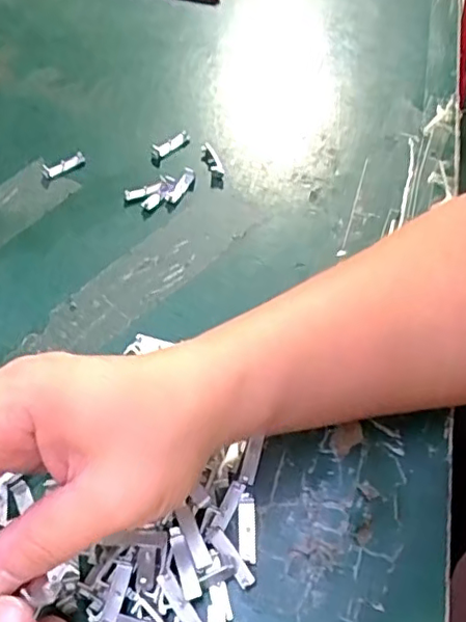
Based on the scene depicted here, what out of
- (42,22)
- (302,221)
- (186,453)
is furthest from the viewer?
(42,22)

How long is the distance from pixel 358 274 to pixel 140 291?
135 mm

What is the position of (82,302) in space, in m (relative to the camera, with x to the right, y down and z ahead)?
(-0.084, -0.004, 0.348)

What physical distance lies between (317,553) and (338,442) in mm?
53

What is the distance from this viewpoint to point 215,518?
0.880 ft

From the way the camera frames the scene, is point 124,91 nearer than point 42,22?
Yes

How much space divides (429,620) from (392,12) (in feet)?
1.539

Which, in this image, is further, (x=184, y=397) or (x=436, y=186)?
(x=436, y=186)

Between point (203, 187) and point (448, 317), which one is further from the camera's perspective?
point (203, 187)

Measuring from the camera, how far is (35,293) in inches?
13.96

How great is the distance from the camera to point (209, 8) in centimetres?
52.7

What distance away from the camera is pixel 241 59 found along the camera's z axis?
0.484 metres

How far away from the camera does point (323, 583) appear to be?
0.830ft

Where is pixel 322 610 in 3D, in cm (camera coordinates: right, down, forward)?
(3.6, 12.2, 24.7)

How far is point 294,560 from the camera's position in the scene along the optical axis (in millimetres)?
259

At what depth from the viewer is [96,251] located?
37.1 centimetres

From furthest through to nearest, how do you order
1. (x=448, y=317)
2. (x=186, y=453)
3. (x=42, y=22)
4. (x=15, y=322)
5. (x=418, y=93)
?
(x=42, y=22) > (x=418, y=93) > (x=15, y=322) > (x=448, y=317) > (x=186, y=453)

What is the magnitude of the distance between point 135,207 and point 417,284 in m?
0.194

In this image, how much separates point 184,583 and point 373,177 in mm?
271

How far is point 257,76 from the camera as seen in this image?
474mm

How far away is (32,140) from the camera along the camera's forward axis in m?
0.434

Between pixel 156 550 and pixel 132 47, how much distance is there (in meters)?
0.392

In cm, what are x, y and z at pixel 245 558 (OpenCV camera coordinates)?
(0.5, 10.5, 25.8)
